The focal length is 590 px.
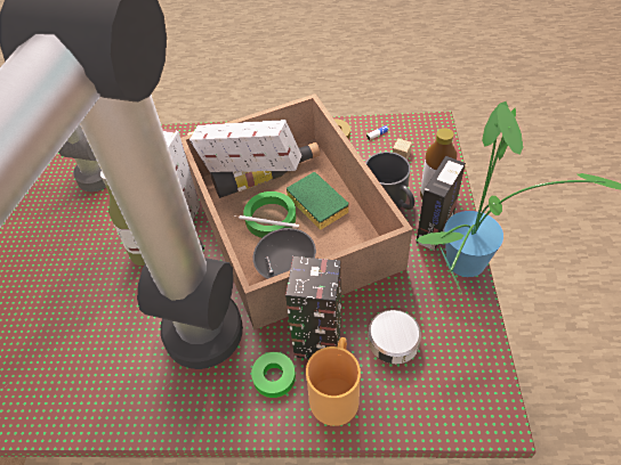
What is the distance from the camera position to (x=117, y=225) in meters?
1.024

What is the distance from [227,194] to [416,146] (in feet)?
1.391

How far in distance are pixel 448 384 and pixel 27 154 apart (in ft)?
2.380

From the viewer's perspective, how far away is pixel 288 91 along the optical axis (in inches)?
113.86

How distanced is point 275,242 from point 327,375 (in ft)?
0.873

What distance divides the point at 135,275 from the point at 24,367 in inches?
9.62

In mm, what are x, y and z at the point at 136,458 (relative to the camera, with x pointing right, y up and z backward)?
(-542, -704, -1837)

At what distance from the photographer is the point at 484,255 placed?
3.277ft

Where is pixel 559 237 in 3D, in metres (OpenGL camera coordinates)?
(0.945, -0.018, -2.283)

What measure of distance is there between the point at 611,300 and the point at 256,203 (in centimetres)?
151.4

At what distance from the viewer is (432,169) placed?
1.105m

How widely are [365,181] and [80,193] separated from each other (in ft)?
2.029

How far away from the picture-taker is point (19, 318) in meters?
1.058

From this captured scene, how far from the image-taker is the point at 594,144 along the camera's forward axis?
2.575 metres

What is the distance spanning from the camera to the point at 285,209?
1186 millimetres

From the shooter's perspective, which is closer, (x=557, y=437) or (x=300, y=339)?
(x=300, y=339)

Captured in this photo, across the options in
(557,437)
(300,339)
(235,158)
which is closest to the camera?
(300,339)

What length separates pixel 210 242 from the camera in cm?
114.7

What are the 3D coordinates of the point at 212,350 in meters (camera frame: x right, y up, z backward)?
(-0.161, -0.194, -0.967)

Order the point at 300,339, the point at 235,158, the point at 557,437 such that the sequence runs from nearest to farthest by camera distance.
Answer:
the point at 300,339, the point at 235,158, the point at 557,437

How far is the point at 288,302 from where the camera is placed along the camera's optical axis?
33.49 inches
